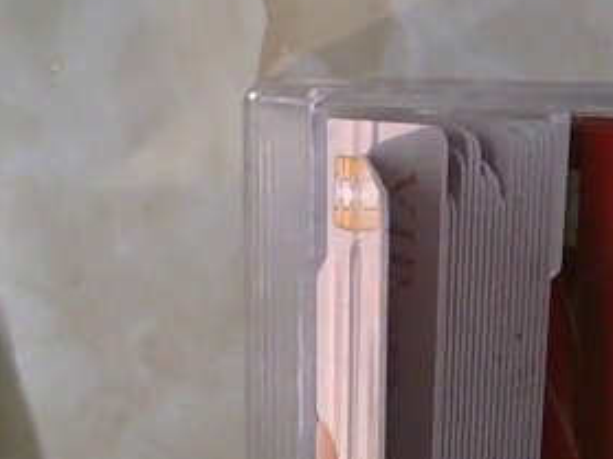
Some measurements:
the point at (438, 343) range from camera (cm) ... 11.0
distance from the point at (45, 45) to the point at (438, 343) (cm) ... 10.3
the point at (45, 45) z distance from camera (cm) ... 17.0
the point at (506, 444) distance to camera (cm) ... 11.2
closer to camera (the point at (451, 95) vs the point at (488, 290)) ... point at (488, 290)
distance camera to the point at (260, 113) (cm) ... 16.5
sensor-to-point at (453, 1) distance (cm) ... 16.0
